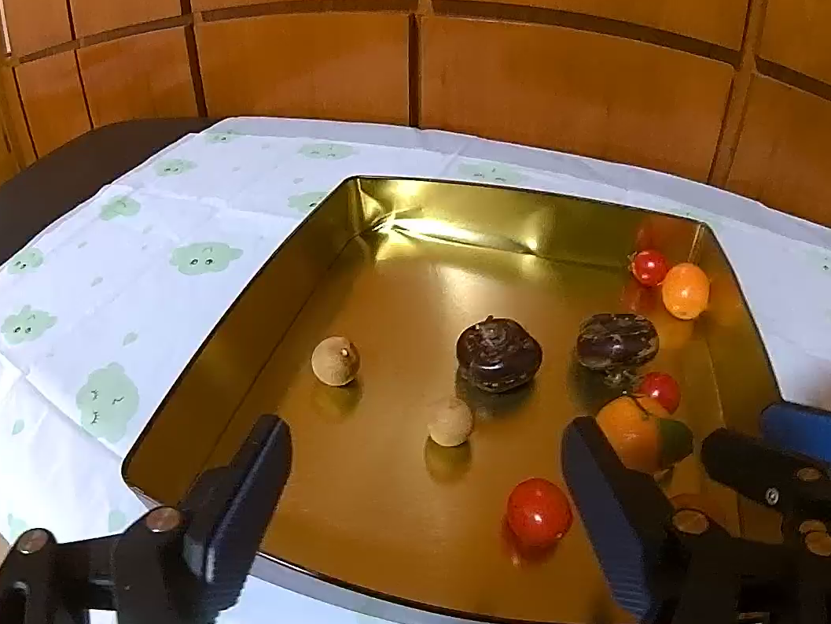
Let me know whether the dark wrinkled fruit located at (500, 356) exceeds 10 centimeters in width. no
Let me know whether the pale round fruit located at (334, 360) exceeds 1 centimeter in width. yes
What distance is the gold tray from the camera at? about 20.1 centimeters
